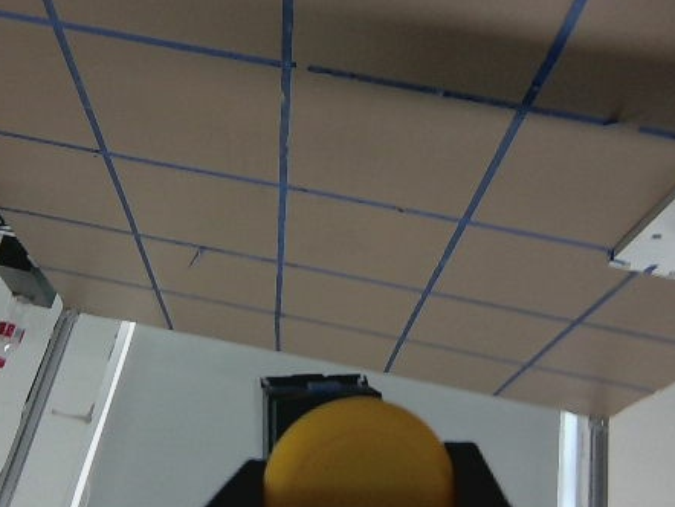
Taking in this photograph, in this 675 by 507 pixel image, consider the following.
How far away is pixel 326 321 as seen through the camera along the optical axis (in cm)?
135.3

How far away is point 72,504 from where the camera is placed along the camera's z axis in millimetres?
2413

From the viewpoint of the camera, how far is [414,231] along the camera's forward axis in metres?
0.975

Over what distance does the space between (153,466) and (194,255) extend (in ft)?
5.078

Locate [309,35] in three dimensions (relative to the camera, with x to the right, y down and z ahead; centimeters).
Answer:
(-2.7, -20.6, 66.4)

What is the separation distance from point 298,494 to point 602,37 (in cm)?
57.5

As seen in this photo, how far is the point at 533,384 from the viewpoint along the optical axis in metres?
1.473

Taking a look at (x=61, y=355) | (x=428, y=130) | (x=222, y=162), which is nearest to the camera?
(x=428, y=130)

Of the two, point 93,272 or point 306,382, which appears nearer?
point 306,382

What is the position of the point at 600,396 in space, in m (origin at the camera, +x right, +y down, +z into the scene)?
(0.528, 0.286, 1.466)

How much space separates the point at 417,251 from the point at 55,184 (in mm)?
540

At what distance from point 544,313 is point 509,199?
351mm

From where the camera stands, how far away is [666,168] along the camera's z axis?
0.759 m

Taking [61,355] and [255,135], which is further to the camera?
[61,355]

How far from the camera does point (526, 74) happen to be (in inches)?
26.23

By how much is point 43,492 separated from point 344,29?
90.09 inches

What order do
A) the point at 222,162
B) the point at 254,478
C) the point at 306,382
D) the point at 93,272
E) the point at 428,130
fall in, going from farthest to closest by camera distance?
the point at 93,272
the point at 222,162
the point at 428,130
the point at 306,382
the point at 254,478

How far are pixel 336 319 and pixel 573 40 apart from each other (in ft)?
2.646

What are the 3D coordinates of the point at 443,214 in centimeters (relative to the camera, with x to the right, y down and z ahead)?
(13.6, -5.0, 91.9)

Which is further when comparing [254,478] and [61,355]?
[61,355]

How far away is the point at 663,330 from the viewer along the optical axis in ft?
3.689

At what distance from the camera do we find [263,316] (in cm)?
138.9

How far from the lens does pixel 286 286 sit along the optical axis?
1231 mm
